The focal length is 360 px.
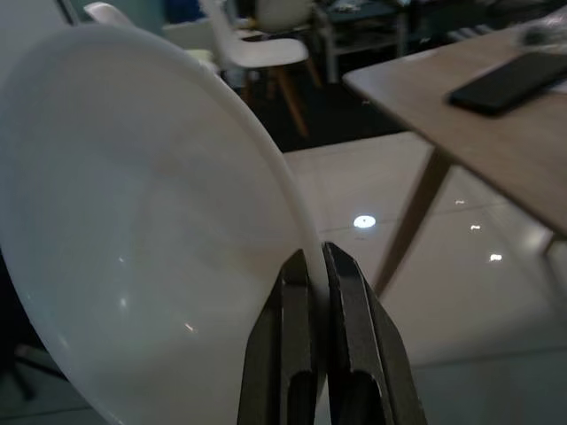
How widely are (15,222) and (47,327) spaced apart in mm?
45

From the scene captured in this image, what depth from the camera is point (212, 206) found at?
0.13 metres

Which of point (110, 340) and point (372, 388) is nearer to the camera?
point (372, 388)

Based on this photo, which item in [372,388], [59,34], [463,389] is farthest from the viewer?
[463,389]

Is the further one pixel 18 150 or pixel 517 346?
pixel 517 346

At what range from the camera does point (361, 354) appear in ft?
0.22

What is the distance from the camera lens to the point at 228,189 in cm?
11.7

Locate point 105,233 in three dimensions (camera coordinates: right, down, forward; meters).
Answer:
(-0.074, 0.008, 0.151)

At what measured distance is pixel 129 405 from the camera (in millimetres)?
146

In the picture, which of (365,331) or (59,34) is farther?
(59,34)

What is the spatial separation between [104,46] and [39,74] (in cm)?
3.0

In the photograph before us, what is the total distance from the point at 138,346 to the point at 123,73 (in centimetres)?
10.8

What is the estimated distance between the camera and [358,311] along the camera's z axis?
0.245 feet

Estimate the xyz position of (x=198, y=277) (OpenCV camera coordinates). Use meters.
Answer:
(-0.034, 0.025, 0.143)

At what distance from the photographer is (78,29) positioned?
91 mm

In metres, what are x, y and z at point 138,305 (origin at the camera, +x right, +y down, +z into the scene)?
(-0.062, 0.039, 0.155)

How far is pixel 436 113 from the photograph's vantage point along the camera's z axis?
0.43m

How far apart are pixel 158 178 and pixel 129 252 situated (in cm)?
3.9

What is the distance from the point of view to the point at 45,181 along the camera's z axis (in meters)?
0.14

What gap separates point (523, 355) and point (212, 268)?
3.079ft

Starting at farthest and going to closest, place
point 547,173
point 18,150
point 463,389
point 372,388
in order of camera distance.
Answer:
point 463,389, point 547,173, point 18,150, point 372,388

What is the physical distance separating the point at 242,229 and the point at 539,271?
112.8 cm

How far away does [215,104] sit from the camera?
0.311 ft
